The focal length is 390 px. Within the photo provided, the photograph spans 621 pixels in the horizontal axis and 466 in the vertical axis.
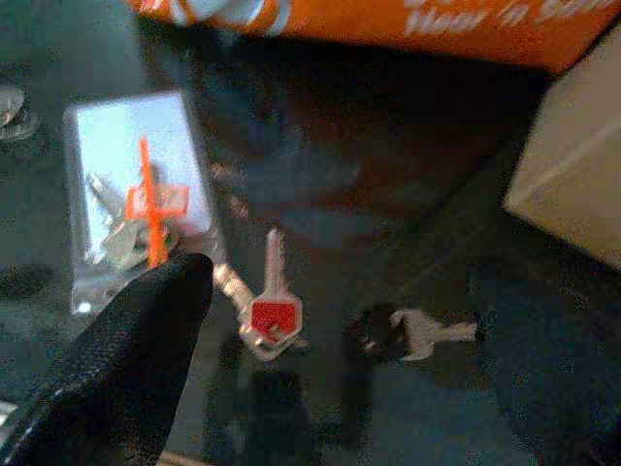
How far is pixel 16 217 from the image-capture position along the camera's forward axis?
17.9 cm

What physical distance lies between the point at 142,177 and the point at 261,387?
0.110m

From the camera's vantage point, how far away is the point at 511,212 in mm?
206

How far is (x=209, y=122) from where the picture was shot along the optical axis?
20.9 centimetres

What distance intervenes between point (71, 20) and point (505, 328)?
278mm

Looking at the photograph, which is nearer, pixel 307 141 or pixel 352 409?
pixel 352 409

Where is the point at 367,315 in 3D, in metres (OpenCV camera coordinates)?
(0.025, 0.038, 0.172)

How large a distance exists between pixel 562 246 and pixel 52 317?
0.788 ft

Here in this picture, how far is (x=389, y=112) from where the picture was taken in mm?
218

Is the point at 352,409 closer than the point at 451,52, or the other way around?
the point at 352,409

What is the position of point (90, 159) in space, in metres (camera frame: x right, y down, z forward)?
(-0.108, -0.034, 0.191)

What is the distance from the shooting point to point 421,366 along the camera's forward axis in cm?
16.8

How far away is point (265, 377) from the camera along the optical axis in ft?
0.524

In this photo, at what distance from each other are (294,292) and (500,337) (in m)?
0.101

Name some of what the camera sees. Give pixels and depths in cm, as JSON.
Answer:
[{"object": "black-headed key", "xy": [415, 336], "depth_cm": 17.0}, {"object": "red-headed key", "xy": [273, 314], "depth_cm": 16.7}]

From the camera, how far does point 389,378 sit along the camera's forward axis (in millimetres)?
164

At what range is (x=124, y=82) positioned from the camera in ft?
0.709
